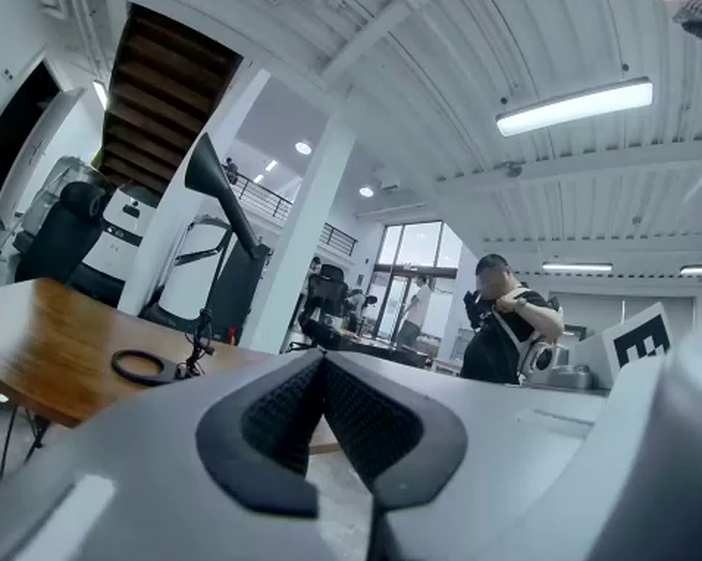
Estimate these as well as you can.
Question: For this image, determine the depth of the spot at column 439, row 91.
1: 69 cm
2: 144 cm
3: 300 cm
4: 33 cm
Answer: 2: 144 cm

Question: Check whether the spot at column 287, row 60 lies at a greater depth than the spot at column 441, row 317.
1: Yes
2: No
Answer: 2: No

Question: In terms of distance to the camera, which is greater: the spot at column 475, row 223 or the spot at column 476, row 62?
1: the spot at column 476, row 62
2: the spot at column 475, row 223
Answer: 2: the spot at column 475, row 223

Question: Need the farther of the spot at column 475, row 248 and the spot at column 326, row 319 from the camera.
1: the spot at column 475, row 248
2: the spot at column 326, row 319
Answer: 1: the spot at column 475, row 248

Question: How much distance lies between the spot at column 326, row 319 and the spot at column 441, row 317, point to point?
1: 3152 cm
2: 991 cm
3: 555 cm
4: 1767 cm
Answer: 3: 555 cm

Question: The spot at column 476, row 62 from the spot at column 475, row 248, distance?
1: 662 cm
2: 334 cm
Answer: 2: 334 cm

